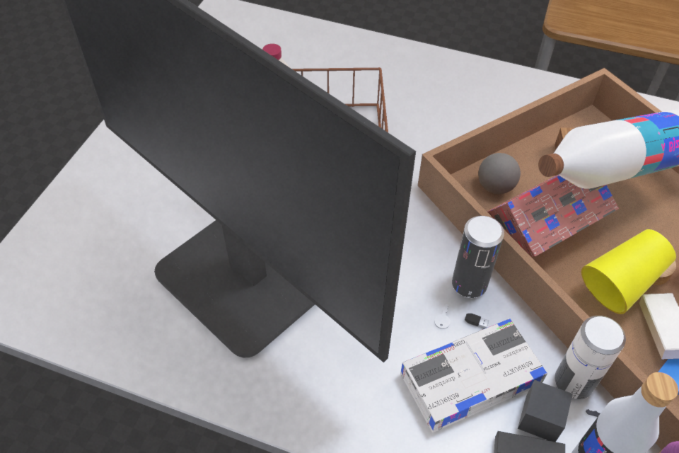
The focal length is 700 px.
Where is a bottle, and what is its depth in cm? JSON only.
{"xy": [631, 419], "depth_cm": 72.8}
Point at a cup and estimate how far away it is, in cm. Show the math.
Pixel: (628, 270)
Endpoints: (595, 298), (660, 233)
Span in pixels = sqrt((660 - 595)**2 + (298 - 233)**2) = 92 px
Actual span ~ 12.8 cm
Distance = focal length * actual span / span in pixels = 700 * 12.8 / 92 = 97.4 cm
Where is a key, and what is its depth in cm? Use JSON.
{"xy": [443, 319], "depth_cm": 99.6}
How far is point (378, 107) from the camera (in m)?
1.266
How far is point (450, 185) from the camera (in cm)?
106.1
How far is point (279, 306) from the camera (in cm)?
100.0
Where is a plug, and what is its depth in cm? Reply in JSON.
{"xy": [476, 320], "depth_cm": 99.0}
